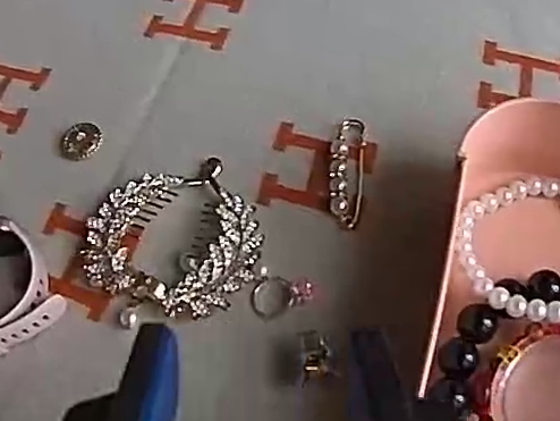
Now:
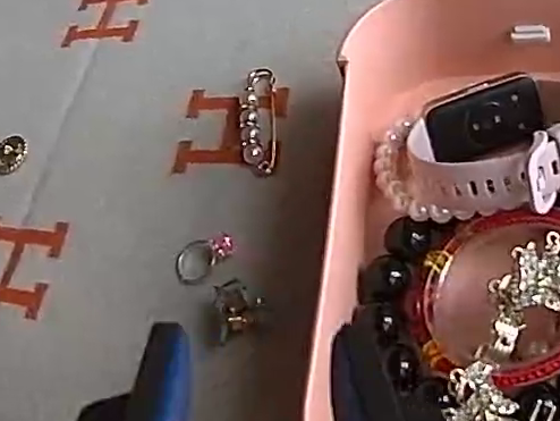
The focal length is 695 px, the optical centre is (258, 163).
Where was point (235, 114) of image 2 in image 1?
[324, 159]
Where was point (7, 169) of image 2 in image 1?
[78, 156]
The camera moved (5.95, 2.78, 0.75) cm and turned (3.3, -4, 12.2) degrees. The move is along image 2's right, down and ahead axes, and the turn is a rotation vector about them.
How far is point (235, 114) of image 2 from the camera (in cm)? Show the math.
Match in image 1: (324, 159)
Lens distortion: small
Without the rotation = (324, 159) rotated by (-3.3, 4, -12.2) degrees = (375, 180)
Parallax in x = 375 - 235 = 140 px
Pixels from centre = 375 - 258 = 117 px
Depth = (focal length · move right - pixels from centre · move ahead) / parallax = (695 · 5.95 - 117 · 0.75) / 140 = (4135.25 - 87.75) / 140 = 4047.5 / 140 = 28.9 cm
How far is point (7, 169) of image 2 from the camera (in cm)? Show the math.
Match in image 1: (78, 156)
Lens distortion: too large to triangulate
Estimated depth ≈ 31.2 cm
